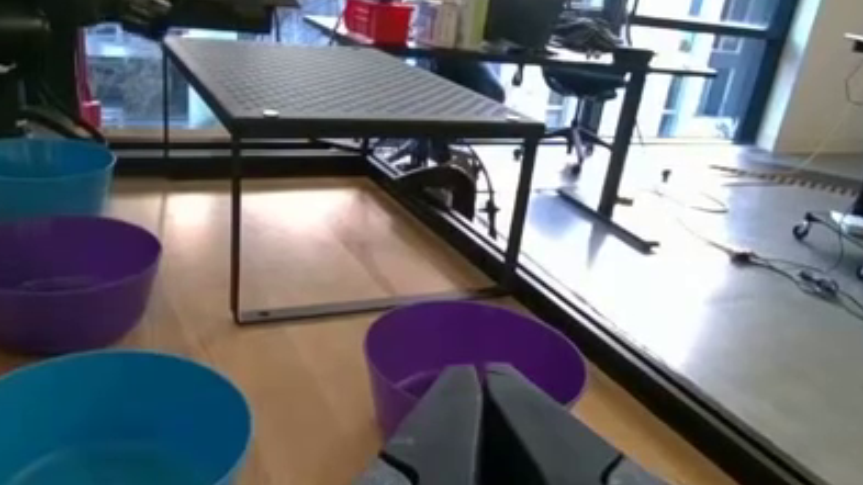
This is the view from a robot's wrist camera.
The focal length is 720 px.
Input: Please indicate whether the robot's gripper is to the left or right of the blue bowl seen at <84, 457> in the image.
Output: right
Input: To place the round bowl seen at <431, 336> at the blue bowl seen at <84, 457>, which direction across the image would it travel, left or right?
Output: left
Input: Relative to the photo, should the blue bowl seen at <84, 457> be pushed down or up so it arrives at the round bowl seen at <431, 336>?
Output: up
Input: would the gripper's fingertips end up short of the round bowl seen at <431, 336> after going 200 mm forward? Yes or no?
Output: Yes
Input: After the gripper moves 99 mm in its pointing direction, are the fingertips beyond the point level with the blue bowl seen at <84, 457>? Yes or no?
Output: No
